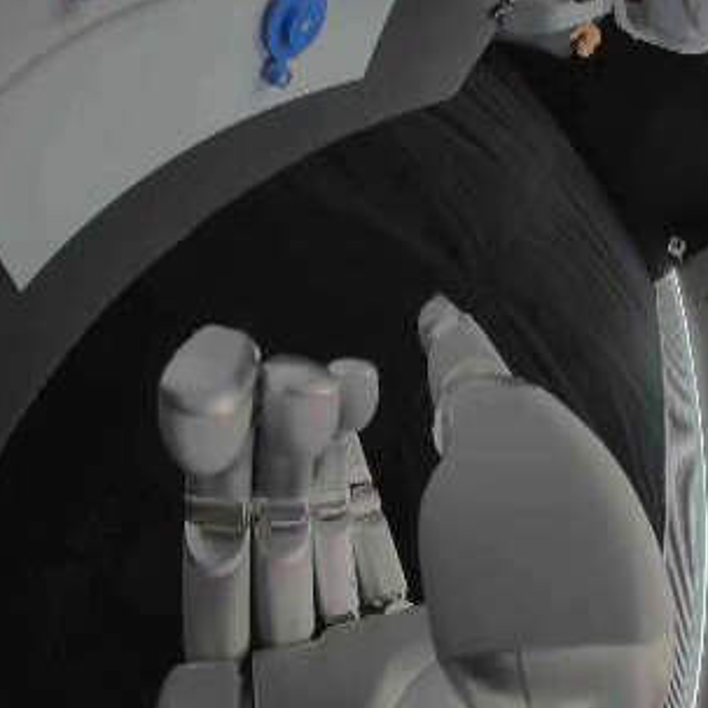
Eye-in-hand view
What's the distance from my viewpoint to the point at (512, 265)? 1.004 meters
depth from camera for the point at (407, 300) 0.774 meters
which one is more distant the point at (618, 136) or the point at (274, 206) The point at (618, 136)
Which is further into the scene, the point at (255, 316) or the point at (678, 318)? The point at (678, 318)
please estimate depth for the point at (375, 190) 0.887 meters
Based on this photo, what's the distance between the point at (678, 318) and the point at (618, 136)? 1.315 meters
